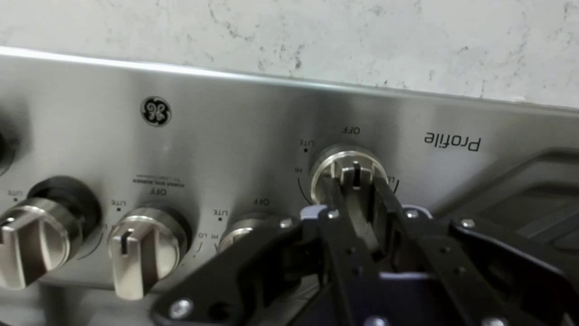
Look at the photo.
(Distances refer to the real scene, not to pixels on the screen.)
The direct distance between the spot at <105, 267> and the spot at <30, 238> works out to 55 mm.
The depth of the spot at <360, 208> is 167 mm.
The z-distance from the camera to the spot at <30, 238> is 173 mm.
